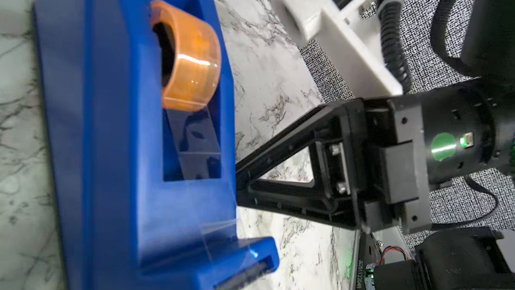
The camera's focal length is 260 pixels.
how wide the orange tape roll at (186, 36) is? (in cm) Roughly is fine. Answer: 2 centimeters
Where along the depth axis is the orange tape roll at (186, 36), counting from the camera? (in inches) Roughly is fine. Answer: 3 inches
